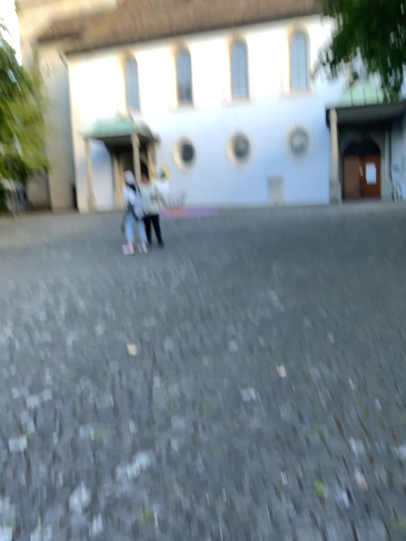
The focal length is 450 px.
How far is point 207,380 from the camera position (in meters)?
3.18

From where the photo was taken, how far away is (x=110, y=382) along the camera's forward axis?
3.25 m

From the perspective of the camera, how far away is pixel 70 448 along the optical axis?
2.42m

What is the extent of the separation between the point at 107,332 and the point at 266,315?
1606 mm

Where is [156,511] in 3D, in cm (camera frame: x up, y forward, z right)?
(-103, 189, -19)

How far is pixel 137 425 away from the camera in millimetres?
2619

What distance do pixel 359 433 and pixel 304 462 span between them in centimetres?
40

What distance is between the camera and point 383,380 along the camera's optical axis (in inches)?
115

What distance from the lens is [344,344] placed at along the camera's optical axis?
3.66m

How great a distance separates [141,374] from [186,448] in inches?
43.1

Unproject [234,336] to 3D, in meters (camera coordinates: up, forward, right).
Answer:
(-0.64, 4.09, 0.29)

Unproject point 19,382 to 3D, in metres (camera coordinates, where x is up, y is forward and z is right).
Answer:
(-0.88, 3.40, -1.37)

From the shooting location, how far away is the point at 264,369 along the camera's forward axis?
3289 mm

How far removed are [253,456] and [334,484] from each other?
408 mm

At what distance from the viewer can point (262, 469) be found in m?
2.11

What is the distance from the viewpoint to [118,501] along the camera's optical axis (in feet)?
6.47

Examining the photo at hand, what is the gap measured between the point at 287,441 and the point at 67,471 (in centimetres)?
110
